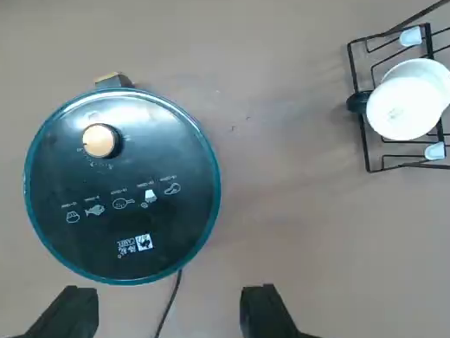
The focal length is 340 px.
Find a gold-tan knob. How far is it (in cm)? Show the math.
Location: (99, 137)
Edges: (82, 140), (116, 140)
Span in the image = 116 - 82 = 34 px
True span ≈ 3.3 cm
Distance from the camera = focal length × true span / span in the image = 340 × 3.3 / 34 = 33.0 cm
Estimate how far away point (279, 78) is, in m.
0.579
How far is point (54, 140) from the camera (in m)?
0.347
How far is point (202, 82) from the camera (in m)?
0.586
